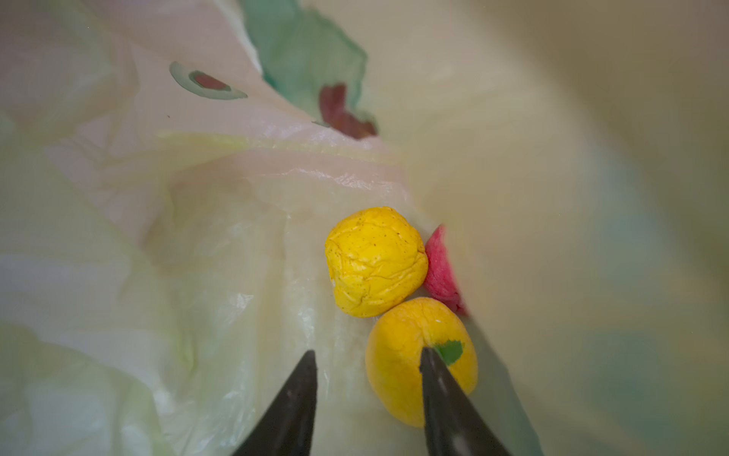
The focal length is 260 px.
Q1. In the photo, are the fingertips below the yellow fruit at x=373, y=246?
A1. Yes.

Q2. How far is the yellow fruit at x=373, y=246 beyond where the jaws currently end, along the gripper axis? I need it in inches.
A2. Close to 2.9 inches.

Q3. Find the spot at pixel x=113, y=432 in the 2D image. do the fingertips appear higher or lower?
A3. In the 2D image, the fingertips appear higher than the spot at pixel x=113, y=432.

